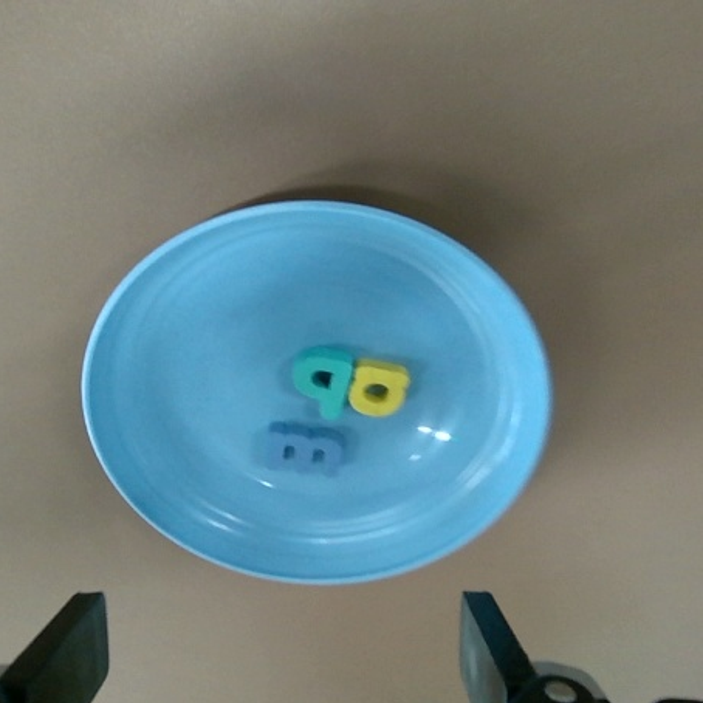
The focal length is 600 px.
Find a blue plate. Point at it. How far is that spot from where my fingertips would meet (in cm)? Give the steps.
Where the fingertips would meet: at (286, 605), depth ≈ 16.4 cm
Blue plate: at (197, 411), depth ≈ 27.4 cm
Ahead = object depth - fingertip depth = 27.4 - 16.4 = 11.0 cm
Right of the fingertips ≈ -4.7 cm
Down from the fingertips ≈ -4.7 cm
Total distance = sqrt(ahead^2 + right^2 + down^2) = sqrt(11.0^2 + (-4.7)^2 + (-4.7)^2) = 12.9 cm
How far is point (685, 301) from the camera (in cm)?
24.8
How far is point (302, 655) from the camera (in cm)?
38.0
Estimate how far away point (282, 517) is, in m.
0.305
